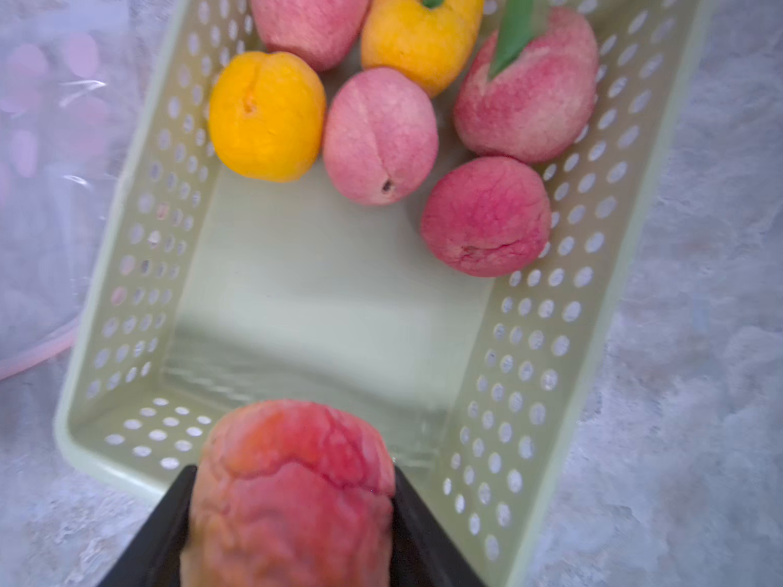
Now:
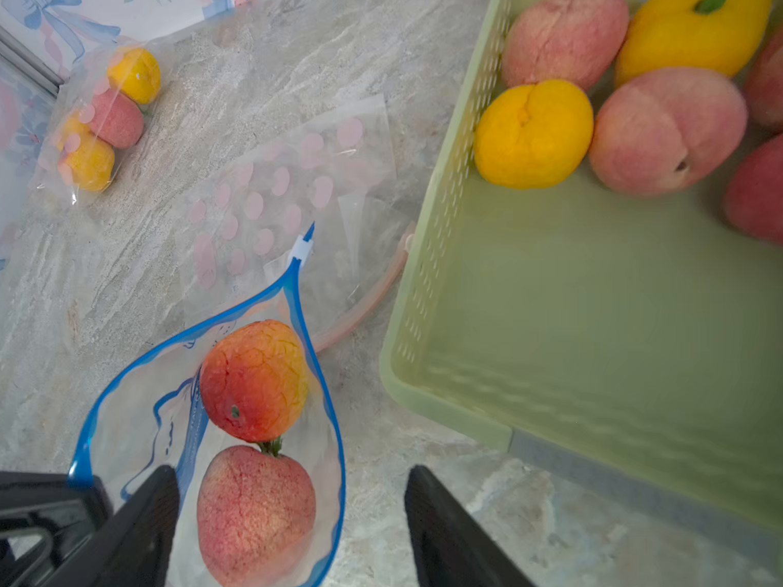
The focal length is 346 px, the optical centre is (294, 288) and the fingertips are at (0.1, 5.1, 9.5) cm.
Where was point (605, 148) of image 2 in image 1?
[328, 154]
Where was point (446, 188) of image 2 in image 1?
[154, 189]
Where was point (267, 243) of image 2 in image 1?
out of view
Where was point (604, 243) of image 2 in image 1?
[331, 248]
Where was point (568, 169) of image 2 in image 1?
[300, 169]
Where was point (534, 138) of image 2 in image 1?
[255, 135]
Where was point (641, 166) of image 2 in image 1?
[352, 183]
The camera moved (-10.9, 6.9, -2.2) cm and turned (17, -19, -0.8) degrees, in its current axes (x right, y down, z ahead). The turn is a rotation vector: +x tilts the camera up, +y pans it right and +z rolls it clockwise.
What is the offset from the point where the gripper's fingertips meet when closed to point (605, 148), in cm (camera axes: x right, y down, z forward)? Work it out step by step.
In image 1: (328, 154)
Lens distortion: small
Without the rotation = (328, 154) rotated by (-17, 19, 0.8) degrees = (448, 258)
Disparity in x = 448 - 605 = -157 px
Pixels from centre = 448 - 294 = 154 px
Depth = (focal length * move right - pixels from centre * move ahead) / disparity = (346 * (-10.9) - 154 * (-2.2)) / (-157) = (-3771.4 - (-338.8)) / (-157) = -3432.6 / (-157) = 21.9 cm
Right of the camera ~ 19.9 cm
Down from the camera ~ -8.3 cm
Offset = (right, down, depth) - fingertips = (19.9, -8.3, 21.9) - (0.1, 5.1, 9.5) = (19.8, -13.4, 12.4) cm
Would closing now pinch that exact spot? no
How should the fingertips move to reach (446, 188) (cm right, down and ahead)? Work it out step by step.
In image 1: (154, 189)
Lens distortion: small
Without the rotation = (154, 189) rotated by (-17, 19, 0.8) degrees = (280, 297)
Disparity in x = 280 - 446 = -166 px
Pixels from centre = 280 - 294 = -14 px
Depth = (focal length * move right - pixels from centre * move ahead) / disparity = (346 * (-10.9) - (-14) * (-2.2)) / (-166) = (-3771.4 - 30.8) / (-166) = -3802.2 / (-166) = 22.9 cm
Right of the camera ~ 10.1 cm
Down from the camera ~ -6.2 cm
Offset = (right, down, depth) - fingertips = (10.1, -6.2, 22.9) - (0.1, 5.1, 9.5) = (10.0, -11.3, 13.4) cm
Would closing now pinch that exact spot? no
